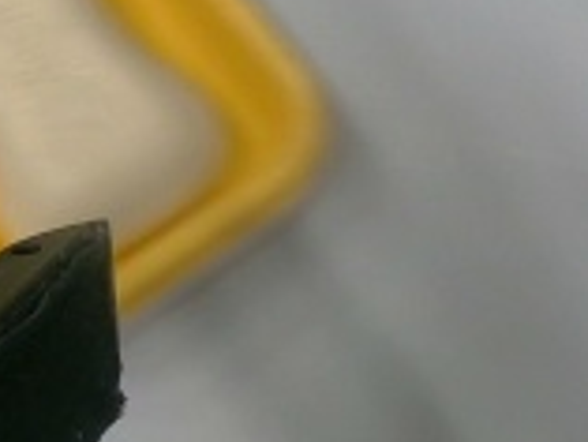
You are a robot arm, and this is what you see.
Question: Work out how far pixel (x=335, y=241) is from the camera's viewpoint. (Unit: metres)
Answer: 0.210 metres

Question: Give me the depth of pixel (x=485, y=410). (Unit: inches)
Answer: 7.9 inches

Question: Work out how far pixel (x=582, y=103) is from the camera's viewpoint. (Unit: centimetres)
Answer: 22.6 centimetres

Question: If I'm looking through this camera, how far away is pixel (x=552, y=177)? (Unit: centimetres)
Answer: 21.9 centimetres

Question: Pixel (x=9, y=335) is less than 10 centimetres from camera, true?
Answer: yes

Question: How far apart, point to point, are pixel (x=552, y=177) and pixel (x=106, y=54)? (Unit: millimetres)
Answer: 121 millimetres

